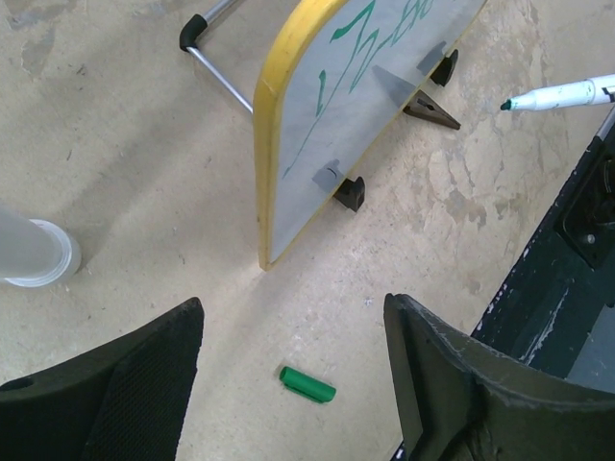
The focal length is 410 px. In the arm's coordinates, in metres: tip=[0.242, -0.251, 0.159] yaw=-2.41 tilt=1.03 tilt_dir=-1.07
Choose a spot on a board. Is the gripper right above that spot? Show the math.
Board: at (359, 50)
Where the gripper would land: (233, 297)
Offset right in the picture ≈ 0.004 m
Offset up in the picture ≈ 0.075 m
Picture right, in the arm's axes = (cos(yaw), sin(yaw)) = (cos(-2.41), sin(-2.41)) = (-0.744, -0.668)
Picture up, in the arm's axes = (-sin(yaw), cos(yaw)) = (0.668, -0.744)
Move = offset right × picture right + offset up × picture up = 0.004 × (-0.744, -0.668) + 0.075 × (0.668, -0.744) = (0.047, -0.058) m
Target = tip + move = (0.242, -0.251) + (0.047, -0.058) = (0.289, -0.309) m
Distance to move = √(0.047² + (-0.058)²) = 0.075 m
Lined up (within 0.02 m)? 0.075 ≥ 0.02, so no
